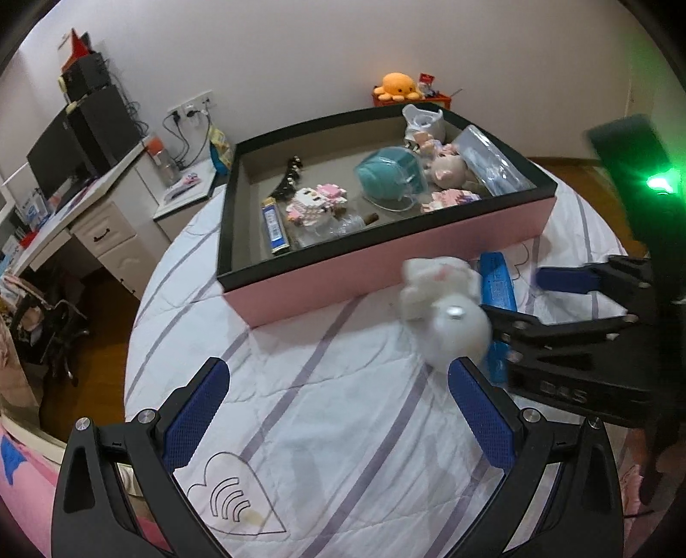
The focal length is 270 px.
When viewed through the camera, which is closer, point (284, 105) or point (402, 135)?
point (402, 135)

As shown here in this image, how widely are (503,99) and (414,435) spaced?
1794mm

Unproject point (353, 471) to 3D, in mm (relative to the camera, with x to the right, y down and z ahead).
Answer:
(7, 107, 120)

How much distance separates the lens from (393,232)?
6.23 inches

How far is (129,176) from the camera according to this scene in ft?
2.497

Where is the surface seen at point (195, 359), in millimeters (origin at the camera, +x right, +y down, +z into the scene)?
(-115, 63, 177)

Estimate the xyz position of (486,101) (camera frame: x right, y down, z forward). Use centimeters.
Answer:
(84.6, -103.8, 112.5)

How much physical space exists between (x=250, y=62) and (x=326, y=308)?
1231 millimetres

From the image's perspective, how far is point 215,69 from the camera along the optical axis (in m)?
0.800

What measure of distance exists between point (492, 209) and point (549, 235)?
0.101 metres

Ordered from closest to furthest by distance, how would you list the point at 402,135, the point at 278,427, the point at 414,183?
the point at 278,427 < the point at 414,183 < the point at 402,135

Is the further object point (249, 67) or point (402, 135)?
point (249, 67)

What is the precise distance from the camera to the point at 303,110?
107.5 centimetres

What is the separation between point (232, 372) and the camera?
0.169 metres

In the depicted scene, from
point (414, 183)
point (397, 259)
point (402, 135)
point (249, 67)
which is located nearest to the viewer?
point (397, 259)

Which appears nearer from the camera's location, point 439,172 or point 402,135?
point 439,172

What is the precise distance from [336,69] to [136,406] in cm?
133.5

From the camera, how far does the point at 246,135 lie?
1106 millimetres

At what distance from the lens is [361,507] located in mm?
105

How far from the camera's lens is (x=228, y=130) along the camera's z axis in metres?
1.058

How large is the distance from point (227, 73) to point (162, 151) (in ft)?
1.559

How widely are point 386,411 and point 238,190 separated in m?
0.243

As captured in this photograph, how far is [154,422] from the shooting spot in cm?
5.7
